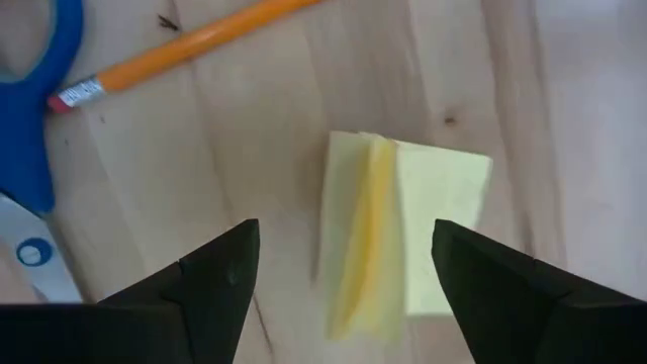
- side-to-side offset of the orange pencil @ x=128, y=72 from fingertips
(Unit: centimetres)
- Left 8.0 centimetres.
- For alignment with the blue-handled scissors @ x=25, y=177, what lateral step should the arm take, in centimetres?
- Left 11.7 centimetres.
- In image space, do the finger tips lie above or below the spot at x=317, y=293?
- Above.
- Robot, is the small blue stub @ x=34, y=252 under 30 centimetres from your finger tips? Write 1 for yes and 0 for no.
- 1
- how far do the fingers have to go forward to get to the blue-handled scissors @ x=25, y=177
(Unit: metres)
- 0.014 metres.
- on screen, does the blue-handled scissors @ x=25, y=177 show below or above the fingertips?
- Above.
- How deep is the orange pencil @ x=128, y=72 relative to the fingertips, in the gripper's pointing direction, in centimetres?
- 2.9 centimetres.
